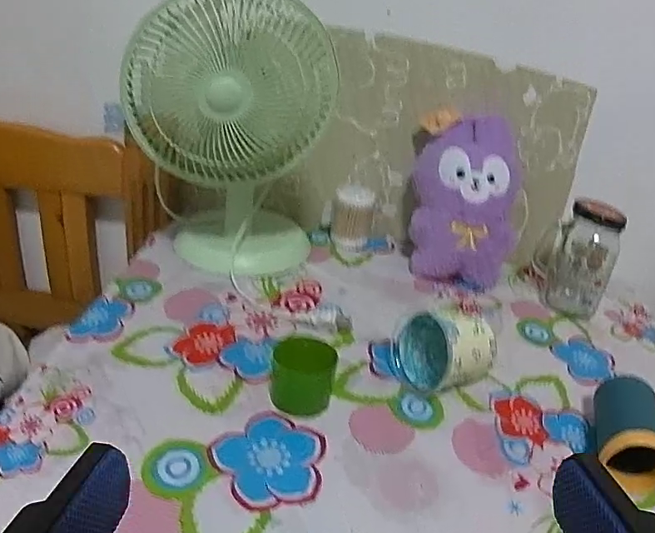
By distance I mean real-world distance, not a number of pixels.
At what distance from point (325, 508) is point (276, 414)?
3.90 inches

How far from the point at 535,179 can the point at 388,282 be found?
27.5 cm

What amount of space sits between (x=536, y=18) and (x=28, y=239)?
2.832ft

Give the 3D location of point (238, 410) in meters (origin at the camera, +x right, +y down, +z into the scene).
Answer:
(-0.072, 0.115, 0.399)

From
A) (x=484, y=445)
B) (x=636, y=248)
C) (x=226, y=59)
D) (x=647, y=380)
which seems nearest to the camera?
(x=484, y=445)

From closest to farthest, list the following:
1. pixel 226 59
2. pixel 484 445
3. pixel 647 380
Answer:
pixel 484 445, pixel 226 59, pixel 647 380

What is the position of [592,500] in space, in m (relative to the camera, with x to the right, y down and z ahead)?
(0.054, 0.047, 0.086)

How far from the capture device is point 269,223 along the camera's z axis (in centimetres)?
68.8

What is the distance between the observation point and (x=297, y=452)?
0.365m

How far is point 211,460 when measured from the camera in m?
0.346

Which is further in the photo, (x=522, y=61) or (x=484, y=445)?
(x=522, y=61)

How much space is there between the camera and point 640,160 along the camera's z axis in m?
0.655

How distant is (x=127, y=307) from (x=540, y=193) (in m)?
0.571

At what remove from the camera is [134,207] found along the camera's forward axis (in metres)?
0.706

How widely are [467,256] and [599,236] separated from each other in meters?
0.171

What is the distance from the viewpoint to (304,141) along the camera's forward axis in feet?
1.705

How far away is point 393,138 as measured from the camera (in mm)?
686

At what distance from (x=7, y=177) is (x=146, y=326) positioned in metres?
0.456

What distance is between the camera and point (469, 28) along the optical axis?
609 mm

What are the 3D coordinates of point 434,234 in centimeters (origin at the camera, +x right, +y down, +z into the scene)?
(13.3, -4.1, 62.9)

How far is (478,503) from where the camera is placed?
335 mm

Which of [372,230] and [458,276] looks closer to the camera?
[458,276]
